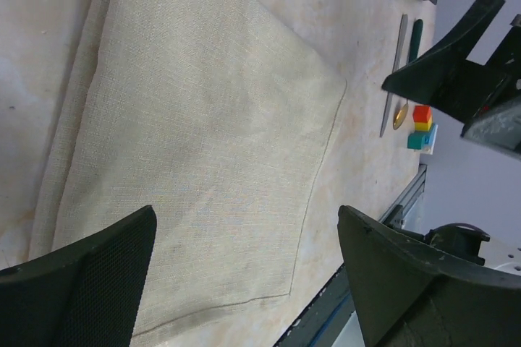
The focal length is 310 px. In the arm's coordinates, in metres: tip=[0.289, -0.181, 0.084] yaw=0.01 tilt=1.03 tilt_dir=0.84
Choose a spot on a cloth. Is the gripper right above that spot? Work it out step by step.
Cloth: pixel (204, 95)
Spot straight below the gripper: (161, 190)
Gap right in the image ≈ 0.035 m
Gap up in the image ≈ 0.060 m
Image right, in the arm's axes = (cos(yaw), sin(yaw)) = (cos(0.01), sin(0.01)) = (1.000, 0.010)
Image up, in the arm's axes = (-sin(yaw), cos(yaw)) = (-0.010, 1.000)
Move = gap right * image right + gap up * image up = 0.035 * (1.000, 0.010) + 0.060 * (-0.010, 1.000) = (0.034, 0.060) m
Goal = tip + move = (0.289, -0.181) + (0.034, 0.060) = (0.323, -0.121) m
Distance to move = sqrt(0.034^2 + 0.060^2) = 0.069 m
Lined up (within 0.02 m)? 0.069 >= 0.02, so no
